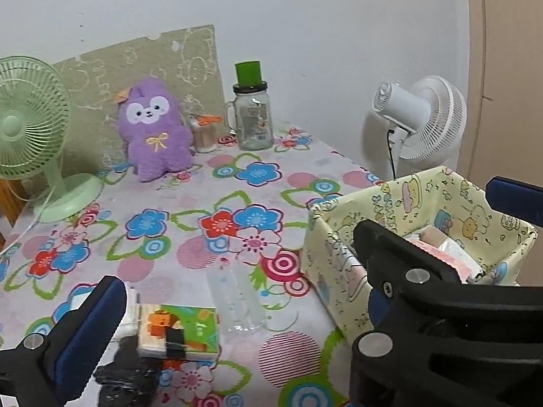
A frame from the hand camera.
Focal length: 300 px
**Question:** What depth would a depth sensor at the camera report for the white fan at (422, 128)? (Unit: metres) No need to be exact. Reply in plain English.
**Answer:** The white fan at (422, 128) sits about 0.72 m away.

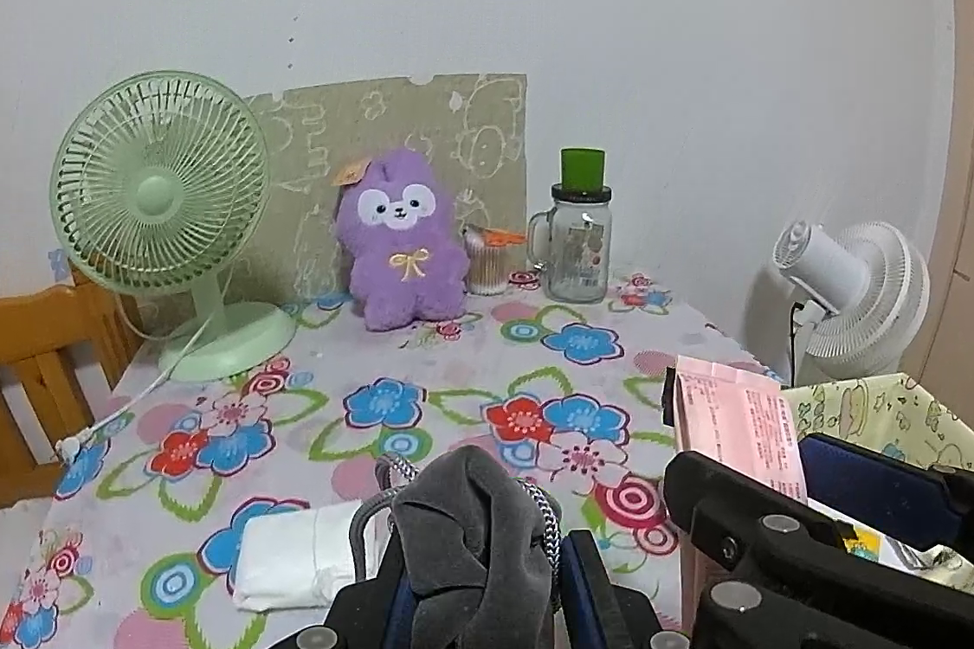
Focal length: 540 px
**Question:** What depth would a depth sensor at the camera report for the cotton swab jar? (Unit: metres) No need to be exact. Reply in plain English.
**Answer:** The cotton swab jar sits about 0.65 m away.

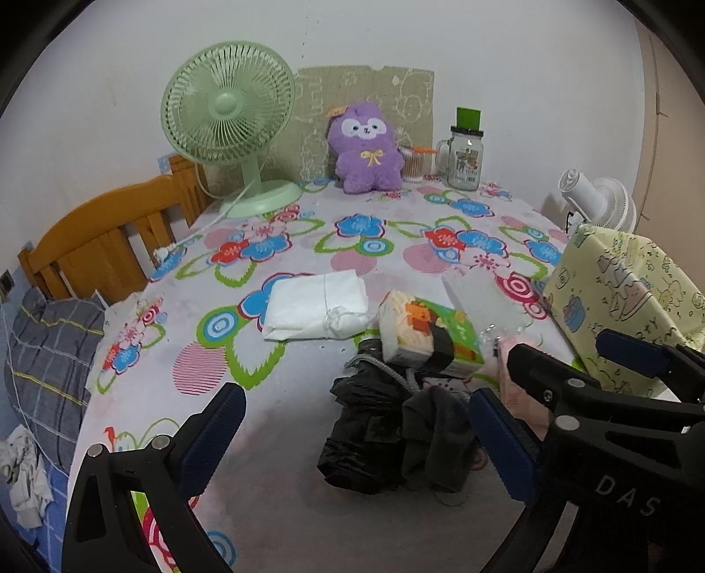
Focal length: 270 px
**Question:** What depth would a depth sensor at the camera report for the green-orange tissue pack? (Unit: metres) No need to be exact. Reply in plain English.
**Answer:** The green-orange tissue pack sits about 0.17 m away.

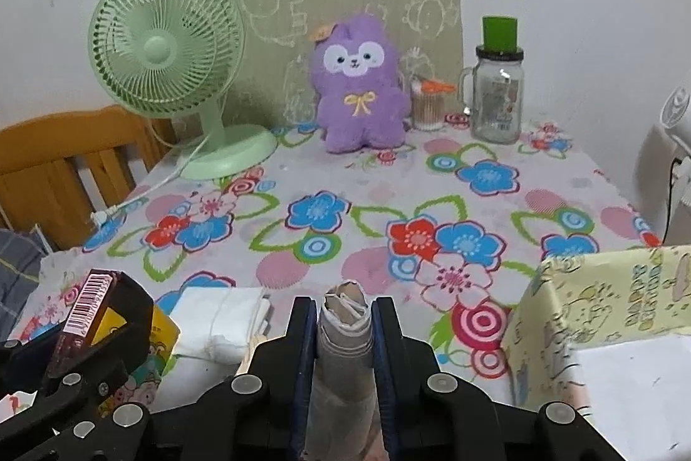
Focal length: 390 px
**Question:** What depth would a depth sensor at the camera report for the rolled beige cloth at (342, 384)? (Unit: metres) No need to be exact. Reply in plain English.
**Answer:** The rolled beige cloth at (342, 384) sits about 0.11 m away.

